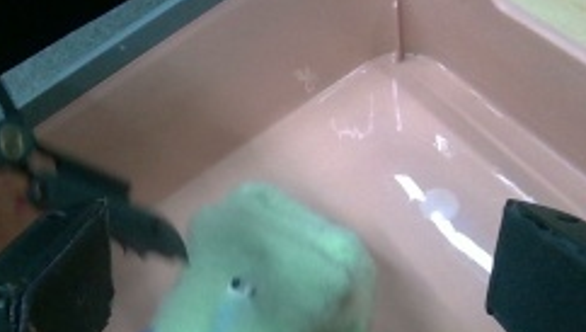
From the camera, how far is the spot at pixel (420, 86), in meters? approximately 0.261m
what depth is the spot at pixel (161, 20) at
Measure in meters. approximately 0.202m
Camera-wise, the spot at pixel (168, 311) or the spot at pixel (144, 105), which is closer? the spot at pixel (168, 311)
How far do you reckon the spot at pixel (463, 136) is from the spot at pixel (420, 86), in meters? approximately 0.035m
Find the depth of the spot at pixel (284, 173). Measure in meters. approximately 0.250m
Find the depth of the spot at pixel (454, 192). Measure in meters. approximately 0.228m
